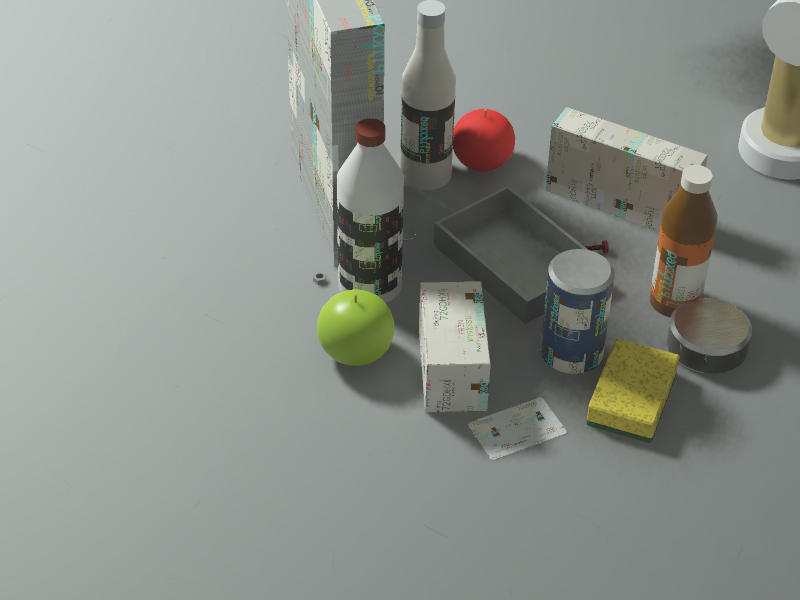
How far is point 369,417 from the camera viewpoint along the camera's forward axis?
1.73 metres

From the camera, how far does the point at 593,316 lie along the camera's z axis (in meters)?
1.72

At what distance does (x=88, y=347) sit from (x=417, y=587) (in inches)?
17.98

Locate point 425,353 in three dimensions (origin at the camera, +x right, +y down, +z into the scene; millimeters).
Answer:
(25, 53, 1709)

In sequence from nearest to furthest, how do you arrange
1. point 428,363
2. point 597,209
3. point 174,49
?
point 428,363 < point 597,209 < point 174,49

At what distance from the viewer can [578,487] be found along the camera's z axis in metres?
1.67

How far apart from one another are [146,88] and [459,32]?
408mm

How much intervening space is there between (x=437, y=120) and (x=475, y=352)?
1.091 ft

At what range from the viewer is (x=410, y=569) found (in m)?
1.60

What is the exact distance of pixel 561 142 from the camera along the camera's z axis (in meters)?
1.93

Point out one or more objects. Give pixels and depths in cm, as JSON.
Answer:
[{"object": "can", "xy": [709, 335], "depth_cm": 177.3}, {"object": "tray", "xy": [505, 249], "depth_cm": 191.0}]

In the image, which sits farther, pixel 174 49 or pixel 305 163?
pixel 174 49

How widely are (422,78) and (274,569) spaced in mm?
588

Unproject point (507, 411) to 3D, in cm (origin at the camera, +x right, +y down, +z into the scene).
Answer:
(10.9, 11.3, 173.9)

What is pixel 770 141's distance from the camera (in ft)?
6.58

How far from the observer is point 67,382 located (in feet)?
5.77

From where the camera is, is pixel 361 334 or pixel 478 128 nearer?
pixel 361 334

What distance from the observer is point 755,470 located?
168.9cm
